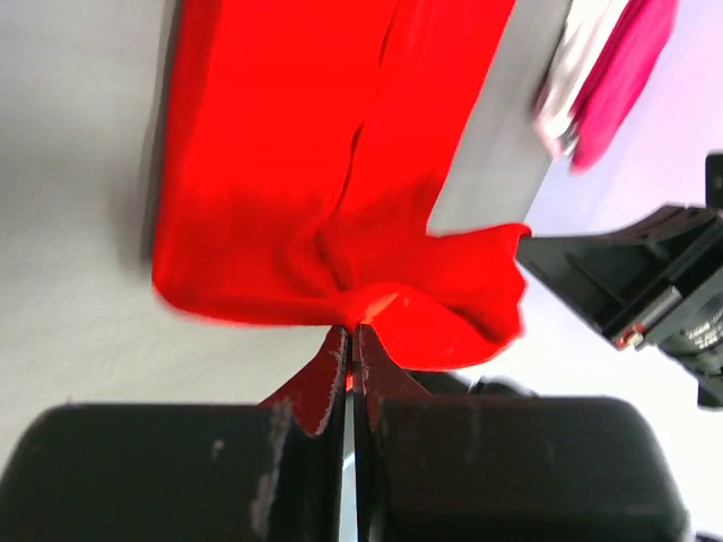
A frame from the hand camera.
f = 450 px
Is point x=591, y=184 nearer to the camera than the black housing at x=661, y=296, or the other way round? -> the black housing at x=661, y=296
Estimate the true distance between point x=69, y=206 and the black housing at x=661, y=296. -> 30.9 centimetres
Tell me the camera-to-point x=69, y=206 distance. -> 13.2 centimetres
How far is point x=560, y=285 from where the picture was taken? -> 29.7 centimetres
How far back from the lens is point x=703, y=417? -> 66.5 centimetres
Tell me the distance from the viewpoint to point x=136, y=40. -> 12.6 centimetres
